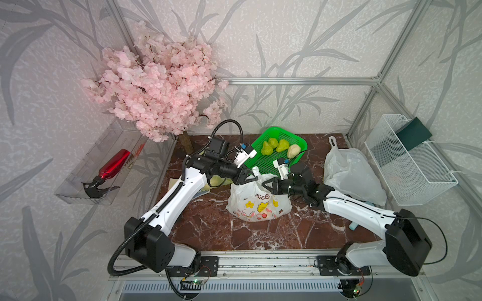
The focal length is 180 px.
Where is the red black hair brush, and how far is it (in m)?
(93, 189), 0.596 m
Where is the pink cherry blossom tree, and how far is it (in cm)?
(164, 87), 73.2 cm
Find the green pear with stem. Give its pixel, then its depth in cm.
(266, 150), 107.1 cm
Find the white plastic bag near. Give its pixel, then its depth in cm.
(351, 168), 98.1 cm
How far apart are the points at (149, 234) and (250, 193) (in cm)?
40.4
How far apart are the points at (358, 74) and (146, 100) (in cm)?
100.7
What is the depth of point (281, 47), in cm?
86.1
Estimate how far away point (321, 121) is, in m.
1.201
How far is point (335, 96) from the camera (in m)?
1.069
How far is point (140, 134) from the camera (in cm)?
73.4
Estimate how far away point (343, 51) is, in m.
0.876
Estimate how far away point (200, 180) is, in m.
0.521
